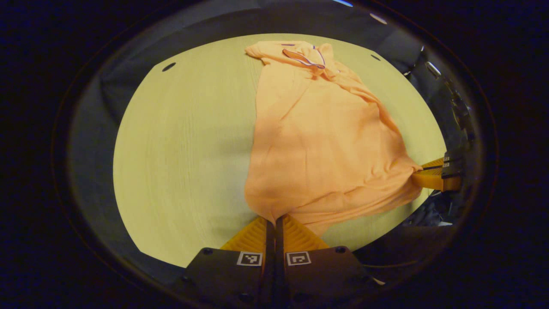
I need to know if the orange polo shirt @ (317, 141) is closer than 50 centimetres to the camera.
Yep.

camera to point (292, 125) distance pls
21.4 centimetres.

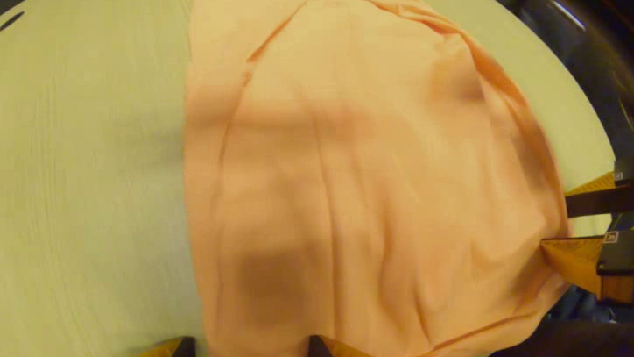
I need to know if the table @ (59, 192) is closer than 20 centimetres to the camera.
Yep.

camera to point (225, 146) distance pls
15.0 centimetres.

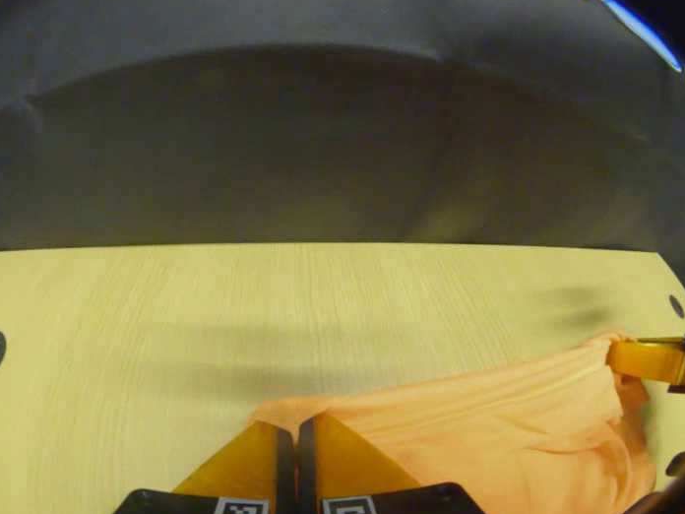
I need to know if the orange shirt @ (522, 443) is closer than 7 centimetres to the camera.
Nope.

camera to point (245, 170) distance pls
24.7 centimetres.

